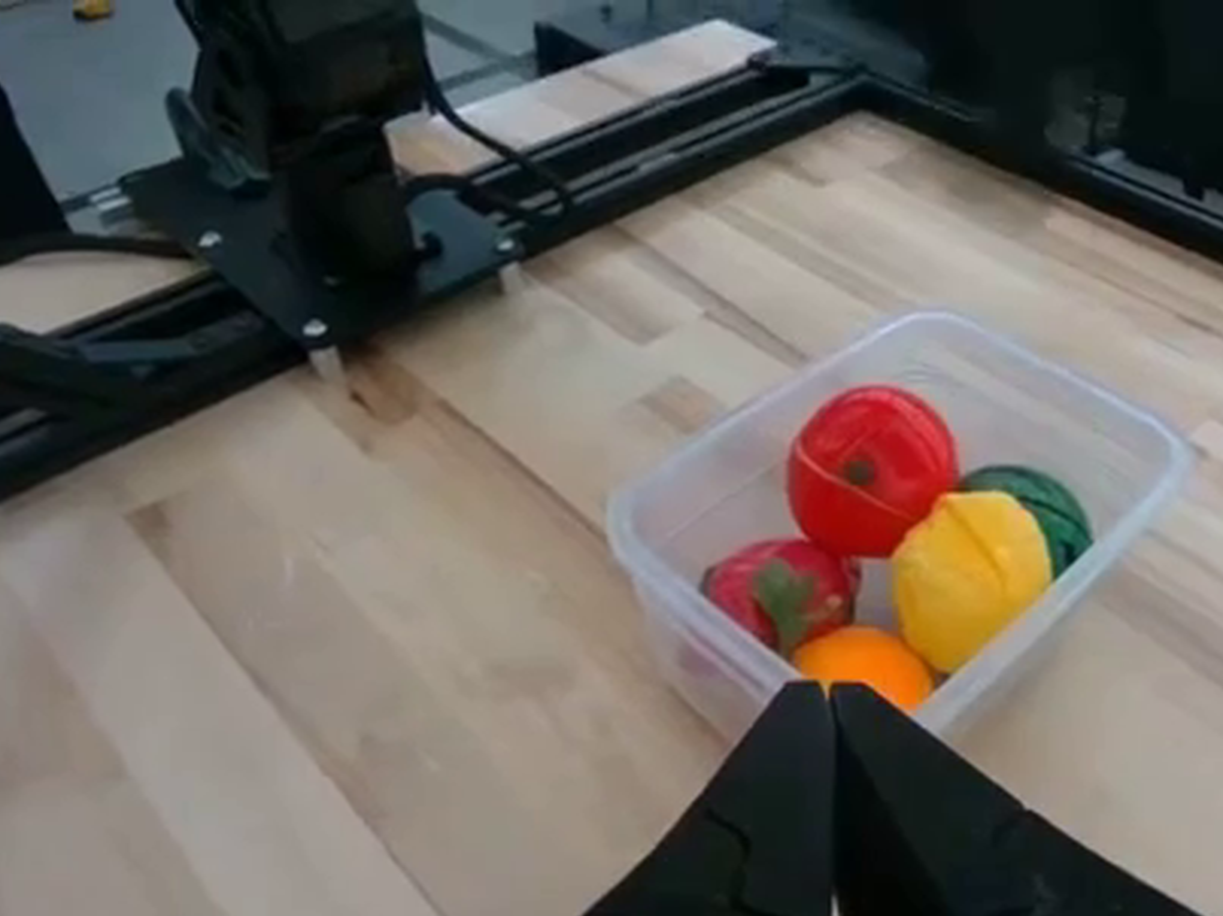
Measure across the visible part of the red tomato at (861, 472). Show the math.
Real size ≈ 5.9 cm
Edges: (806, 533), (925, 404)
Size in pixels = √((925 - 806)² + (533 - 404)²) = 176 px
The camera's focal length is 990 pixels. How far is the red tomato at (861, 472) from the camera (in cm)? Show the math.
Distance from the camera = focal length × real size / size in pixels = 990 × 5.9 / 176 = 33.2 cm
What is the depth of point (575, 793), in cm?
32.6
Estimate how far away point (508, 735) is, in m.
0.340
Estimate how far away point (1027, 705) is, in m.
0.353
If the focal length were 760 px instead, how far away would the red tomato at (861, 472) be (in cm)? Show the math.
Distance from the camera = focal length × real size / size in pixels = 760 × 5.9 / 176 = 25.5 cm
